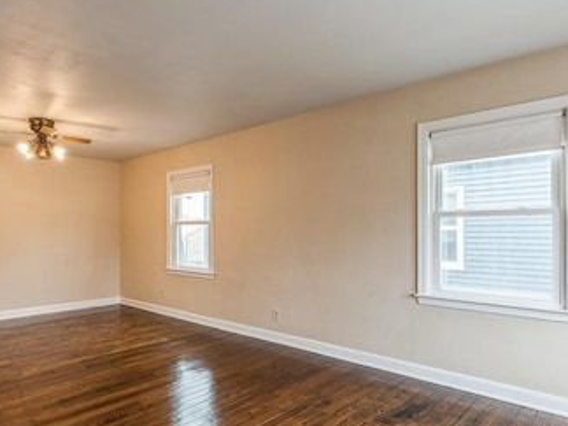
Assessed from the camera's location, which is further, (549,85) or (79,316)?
(79,316)

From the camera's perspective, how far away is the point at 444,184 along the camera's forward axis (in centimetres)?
390

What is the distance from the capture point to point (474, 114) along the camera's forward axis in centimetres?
371

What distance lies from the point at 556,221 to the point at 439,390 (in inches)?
59.7

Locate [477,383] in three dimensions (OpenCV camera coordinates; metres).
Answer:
(1.45, 1.35, 3.61)

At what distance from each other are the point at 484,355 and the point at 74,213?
18.3 ft

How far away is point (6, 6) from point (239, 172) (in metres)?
3.26

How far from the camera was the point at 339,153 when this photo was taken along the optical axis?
14.6ft

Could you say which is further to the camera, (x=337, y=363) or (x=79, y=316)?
(x=79, y=316)

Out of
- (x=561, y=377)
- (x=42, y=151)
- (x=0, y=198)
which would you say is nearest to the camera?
(x=561, y=377)

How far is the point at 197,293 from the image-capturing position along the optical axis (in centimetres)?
565

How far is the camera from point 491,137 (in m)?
3.66

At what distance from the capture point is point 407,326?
397cm

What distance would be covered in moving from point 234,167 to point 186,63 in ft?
7.20

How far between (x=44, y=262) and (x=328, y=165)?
435 cm

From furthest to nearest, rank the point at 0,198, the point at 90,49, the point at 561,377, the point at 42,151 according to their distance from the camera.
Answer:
the point at 0,198 > the point at 42,151 > the point at 561,377 > the point at 90,49

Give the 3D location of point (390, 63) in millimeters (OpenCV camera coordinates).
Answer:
(740, -1110, 3507)

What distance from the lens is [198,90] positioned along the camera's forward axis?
148 inches

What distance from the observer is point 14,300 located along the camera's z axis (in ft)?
17.8

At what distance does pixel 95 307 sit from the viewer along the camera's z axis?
6.33m

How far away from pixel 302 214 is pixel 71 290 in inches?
155

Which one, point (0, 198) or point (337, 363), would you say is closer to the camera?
point (337, 363)

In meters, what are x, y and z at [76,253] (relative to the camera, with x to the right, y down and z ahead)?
(-3.29, 0.63, 6.21)
